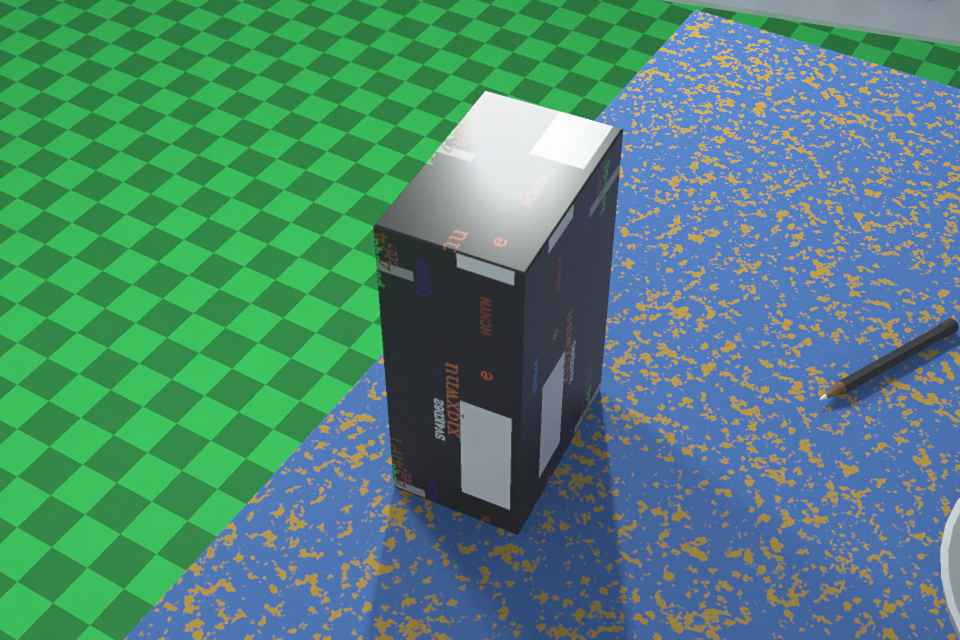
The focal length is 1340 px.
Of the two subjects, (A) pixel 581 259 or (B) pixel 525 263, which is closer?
(B) pixel 525 263

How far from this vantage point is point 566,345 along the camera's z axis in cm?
56.8

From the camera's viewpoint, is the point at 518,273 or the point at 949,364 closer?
the point at 518,273

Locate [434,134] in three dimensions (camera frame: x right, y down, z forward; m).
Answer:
(-0.062, -0.254, 1.826)

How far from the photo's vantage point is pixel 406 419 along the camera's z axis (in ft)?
1.883

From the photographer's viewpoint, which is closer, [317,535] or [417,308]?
[417,308]

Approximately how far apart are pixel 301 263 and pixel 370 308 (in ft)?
0.393

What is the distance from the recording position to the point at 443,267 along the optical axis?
50.0cm

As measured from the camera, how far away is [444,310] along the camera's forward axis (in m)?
0.516

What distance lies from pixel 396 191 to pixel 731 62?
0.922 meters

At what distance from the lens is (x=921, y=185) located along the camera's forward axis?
0.768 metres

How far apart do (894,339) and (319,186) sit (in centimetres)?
116.2

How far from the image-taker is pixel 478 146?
0.536 meters

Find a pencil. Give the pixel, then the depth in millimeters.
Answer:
(893, 358), 660 millimeters

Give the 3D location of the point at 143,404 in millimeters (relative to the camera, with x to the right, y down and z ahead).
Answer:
(-372, 93, 1477)

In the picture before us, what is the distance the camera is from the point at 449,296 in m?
0.509

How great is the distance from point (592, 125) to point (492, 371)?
0.359ft

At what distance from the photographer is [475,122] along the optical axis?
54.7 centimetres
